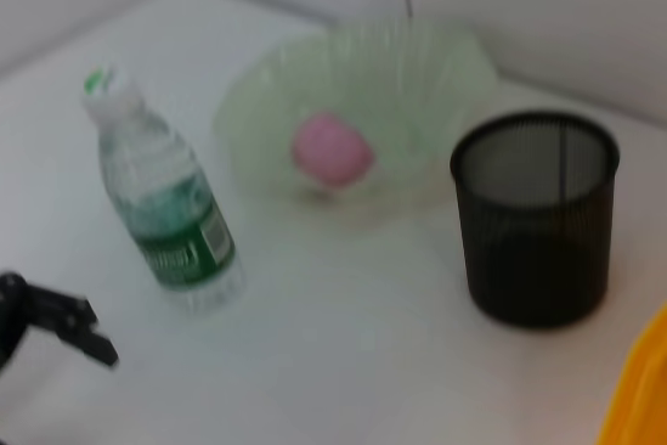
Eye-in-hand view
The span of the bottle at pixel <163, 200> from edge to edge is 5.9 cm.
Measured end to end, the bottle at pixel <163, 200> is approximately 17.4 cm.
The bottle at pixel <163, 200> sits 43.6 cm from the camera.
